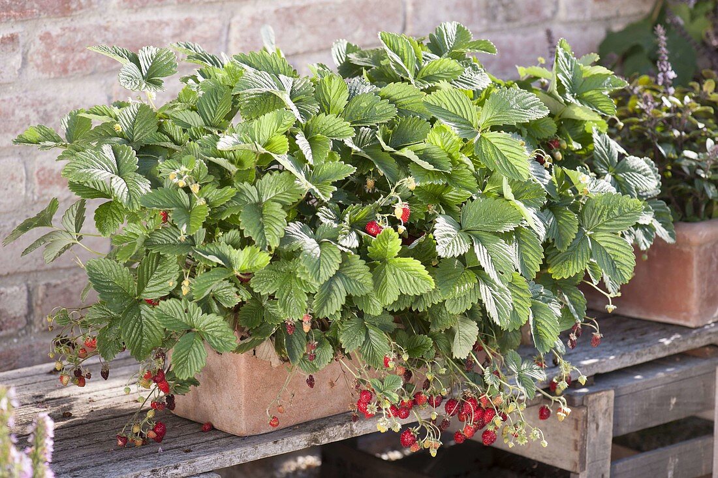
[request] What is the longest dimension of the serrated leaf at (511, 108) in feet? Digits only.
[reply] 0.2
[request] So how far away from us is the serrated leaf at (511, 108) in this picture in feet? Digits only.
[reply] 4.1
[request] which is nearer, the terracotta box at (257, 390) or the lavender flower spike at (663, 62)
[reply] terracotta box
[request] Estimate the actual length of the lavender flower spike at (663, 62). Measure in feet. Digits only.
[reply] 0.3
